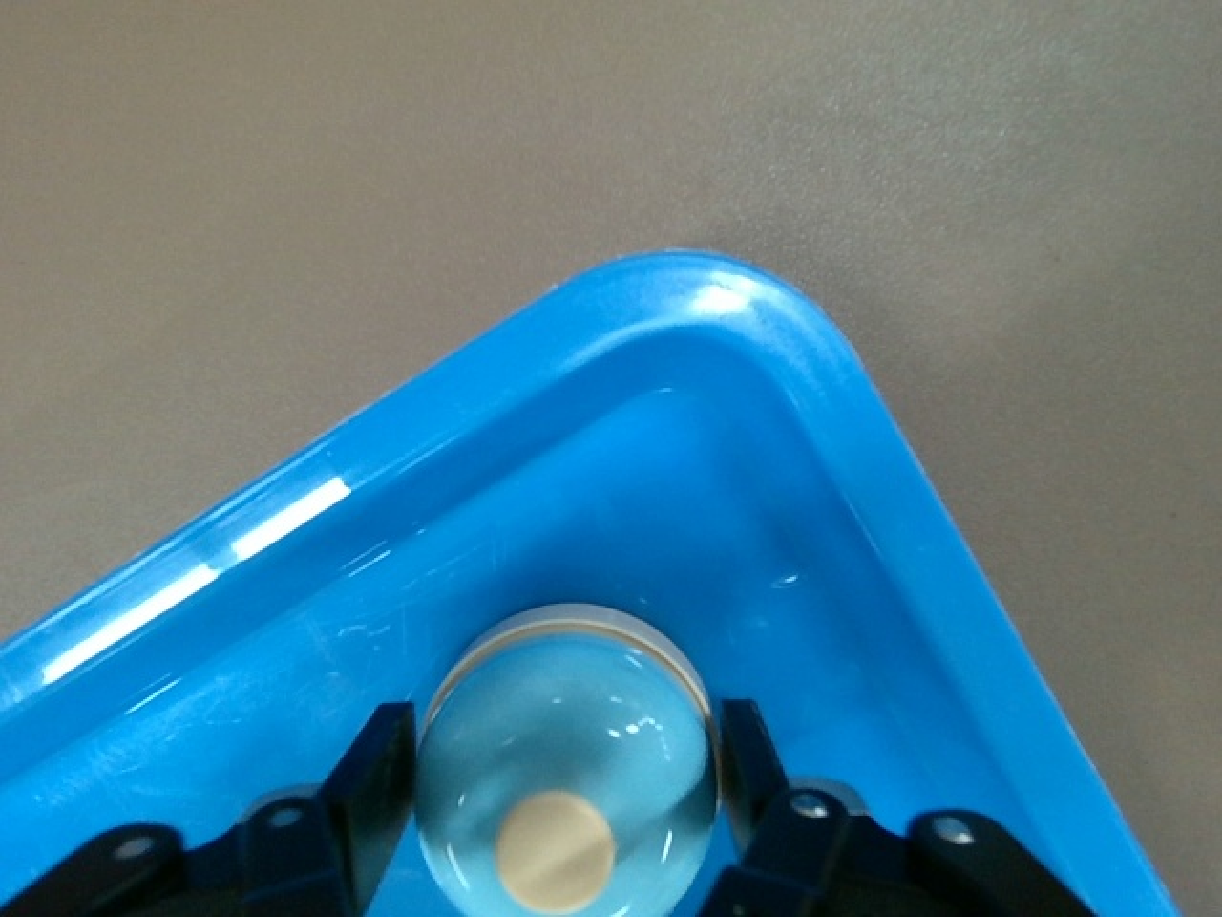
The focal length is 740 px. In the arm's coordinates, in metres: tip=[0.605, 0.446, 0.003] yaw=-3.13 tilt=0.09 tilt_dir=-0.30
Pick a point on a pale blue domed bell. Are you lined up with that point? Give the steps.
Pale blue domed bell: pixel (568, 738)
Where the gripper would land: (566, 730)
Gap right in the picture ≈ 0.006 m
Gap up in the picture ≈ 0.016 m
Picture right, in the arm's axes = (cos(yaw), sin(yaw)) = (cos(-3.13), sin(-3.13)) = (-1.000, -0.012)
Picture up, in the arm's axes = (-sin(yaw), cos(yaw)) = (0.012, -1.000)
Move = gap right × picture right + gap up × picture up = 0.006 × (-1.000, -0.012) + 0.016 × (0.012, -1.000) = (-0.006, -0.016) m
Target = tip + move = (0.605, 0.446) + (-0.006, -0.016) = (0.599, 0.430) m
Distance to move = √((-0.006)² + (-0.016)²) = 0.017 m
Lined up (within 0.02 m)? 0.017 < 0.02, so yes
